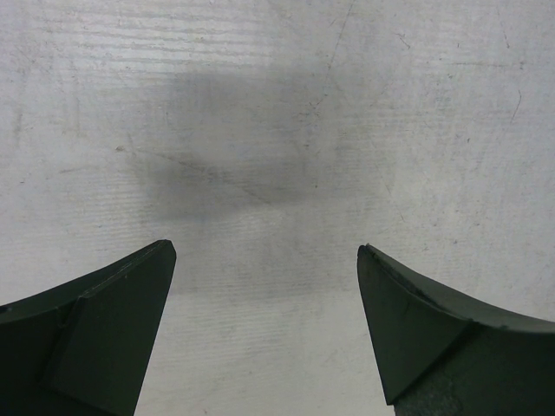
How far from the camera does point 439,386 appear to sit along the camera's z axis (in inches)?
2.90

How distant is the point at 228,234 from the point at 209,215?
0.057 feet

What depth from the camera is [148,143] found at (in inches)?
7.25

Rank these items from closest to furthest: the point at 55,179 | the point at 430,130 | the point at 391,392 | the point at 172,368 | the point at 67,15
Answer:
the point at 391,392
the point at 67,15
the point at 55,179
the point at 430,130
the point at 172,368

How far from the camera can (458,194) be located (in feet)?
0.772

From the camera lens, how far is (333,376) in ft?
0.894

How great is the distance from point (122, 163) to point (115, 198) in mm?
21

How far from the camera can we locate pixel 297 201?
0.700 feet

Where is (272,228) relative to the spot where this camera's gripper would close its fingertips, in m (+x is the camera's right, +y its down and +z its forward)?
(0.003, -0.007, 0.067)

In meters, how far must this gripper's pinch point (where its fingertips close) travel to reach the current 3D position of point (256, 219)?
0.064

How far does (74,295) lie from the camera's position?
0.280 ft

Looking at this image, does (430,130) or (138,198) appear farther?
(430,130)

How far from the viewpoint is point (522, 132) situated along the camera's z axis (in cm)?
22.8

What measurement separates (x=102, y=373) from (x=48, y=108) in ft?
0.461

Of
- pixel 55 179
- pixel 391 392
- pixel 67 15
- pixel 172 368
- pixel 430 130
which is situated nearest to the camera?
pixel 391 392

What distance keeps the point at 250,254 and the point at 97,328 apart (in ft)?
0.442

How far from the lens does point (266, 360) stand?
25.3cm

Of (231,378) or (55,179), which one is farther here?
(231,378)

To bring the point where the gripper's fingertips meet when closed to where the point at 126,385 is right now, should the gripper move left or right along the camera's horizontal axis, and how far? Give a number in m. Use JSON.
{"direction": "left", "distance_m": 0.042}

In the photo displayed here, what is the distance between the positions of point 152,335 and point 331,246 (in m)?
0.135

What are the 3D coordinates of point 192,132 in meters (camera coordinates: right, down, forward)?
(-0.046, -0.044, 0.187)

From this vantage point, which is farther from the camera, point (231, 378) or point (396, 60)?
point (231, 378)

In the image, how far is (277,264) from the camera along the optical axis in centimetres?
22.6

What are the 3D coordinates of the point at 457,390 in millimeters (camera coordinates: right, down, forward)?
(36, 36, 67)

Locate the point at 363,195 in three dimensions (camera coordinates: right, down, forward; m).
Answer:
(0.057, -0.011, 0.221)

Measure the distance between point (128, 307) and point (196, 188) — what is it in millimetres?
101

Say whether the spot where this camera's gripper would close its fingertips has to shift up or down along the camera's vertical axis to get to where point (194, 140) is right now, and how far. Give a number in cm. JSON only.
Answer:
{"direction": "up", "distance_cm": 5.6}
